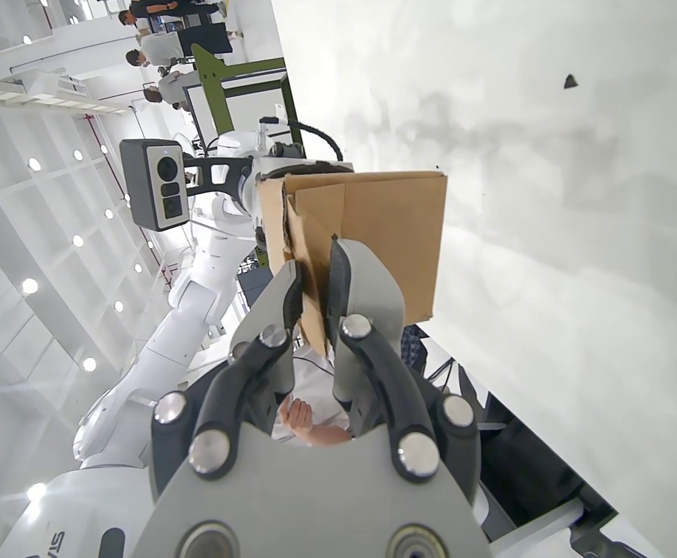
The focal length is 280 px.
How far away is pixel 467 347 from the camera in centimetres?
33.7

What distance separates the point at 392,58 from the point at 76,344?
18.737ft

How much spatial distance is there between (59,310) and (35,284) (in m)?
0.482

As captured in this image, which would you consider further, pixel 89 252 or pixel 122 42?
pixel 89 252

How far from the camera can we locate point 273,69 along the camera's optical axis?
69.7cm

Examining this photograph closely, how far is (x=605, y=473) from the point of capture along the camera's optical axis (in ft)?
0.695

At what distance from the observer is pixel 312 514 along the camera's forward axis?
0.049 metres

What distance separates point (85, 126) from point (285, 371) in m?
7.655

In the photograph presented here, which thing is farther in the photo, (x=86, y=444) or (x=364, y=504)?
(x=86, y=444)

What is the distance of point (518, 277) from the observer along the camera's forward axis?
0.228 meters

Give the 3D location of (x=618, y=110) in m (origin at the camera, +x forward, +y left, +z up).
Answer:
(0.126, -0.145, 0.086)

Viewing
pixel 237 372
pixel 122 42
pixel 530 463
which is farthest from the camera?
pixel 122 42

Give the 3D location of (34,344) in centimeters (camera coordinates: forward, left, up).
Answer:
(335.8, 408.7, -90.2)

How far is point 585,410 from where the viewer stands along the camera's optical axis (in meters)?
0.212

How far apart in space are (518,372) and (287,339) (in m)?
0.277

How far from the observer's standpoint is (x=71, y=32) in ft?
9.693

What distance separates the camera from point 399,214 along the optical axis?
0.476 feet

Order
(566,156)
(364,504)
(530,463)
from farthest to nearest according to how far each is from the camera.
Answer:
1. (530,463)
2. (566,156)
3. (364,504)

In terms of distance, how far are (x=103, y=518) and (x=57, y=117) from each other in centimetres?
706.5

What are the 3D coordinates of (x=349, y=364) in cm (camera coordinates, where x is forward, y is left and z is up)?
(8.4, -0.3, -2.6)

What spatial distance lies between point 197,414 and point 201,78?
0.938 meters

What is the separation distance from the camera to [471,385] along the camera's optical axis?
35.14 inches

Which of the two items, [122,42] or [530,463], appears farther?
[122,42]
